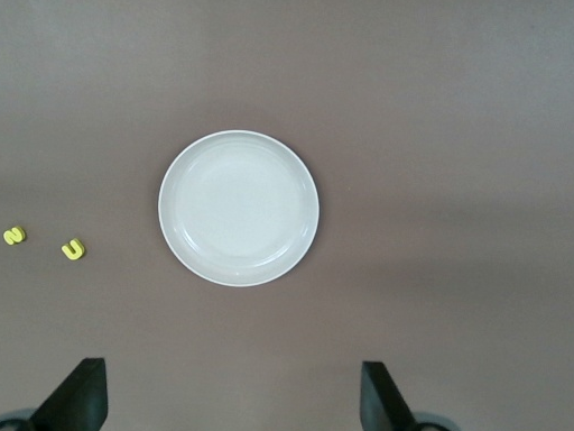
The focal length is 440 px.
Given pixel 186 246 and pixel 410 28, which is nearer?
pixel 410 28

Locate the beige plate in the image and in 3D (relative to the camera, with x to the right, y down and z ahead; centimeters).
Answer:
(238, 208), at (-6.3, -0.9, 55.4)

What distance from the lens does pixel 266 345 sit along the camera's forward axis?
1.997 feet

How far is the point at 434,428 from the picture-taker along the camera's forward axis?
4.26 inches

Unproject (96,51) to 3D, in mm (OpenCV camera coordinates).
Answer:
(-229, -198, 507)

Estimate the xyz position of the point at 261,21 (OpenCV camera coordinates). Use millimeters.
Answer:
(-30, -226, 502)

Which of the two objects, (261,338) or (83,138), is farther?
(261,338)

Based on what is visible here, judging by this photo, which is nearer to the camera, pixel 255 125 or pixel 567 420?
pixel 255 125

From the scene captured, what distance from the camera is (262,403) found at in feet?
2.08

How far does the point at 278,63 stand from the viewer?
515 mm

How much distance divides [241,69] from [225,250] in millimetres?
229

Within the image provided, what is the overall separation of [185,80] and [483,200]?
15.78 inches

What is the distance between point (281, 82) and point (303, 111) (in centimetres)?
4.3

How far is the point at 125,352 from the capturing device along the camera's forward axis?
24.05 inches

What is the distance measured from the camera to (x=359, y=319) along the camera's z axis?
0.60 meters

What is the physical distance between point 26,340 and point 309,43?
0.56 meters

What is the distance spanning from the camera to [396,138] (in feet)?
1.77

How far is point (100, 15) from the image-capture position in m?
0.50
